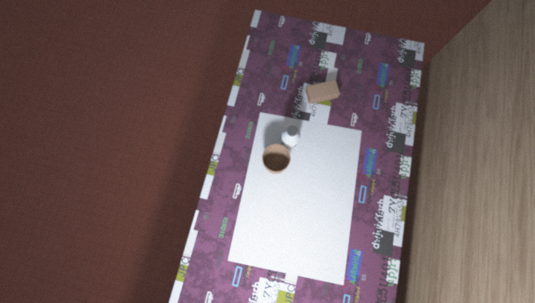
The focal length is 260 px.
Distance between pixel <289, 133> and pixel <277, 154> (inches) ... 6
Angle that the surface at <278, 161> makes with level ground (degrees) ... 0
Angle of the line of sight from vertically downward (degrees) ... 14
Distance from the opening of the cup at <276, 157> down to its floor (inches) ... 3
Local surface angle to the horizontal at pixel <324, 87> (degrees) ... 0
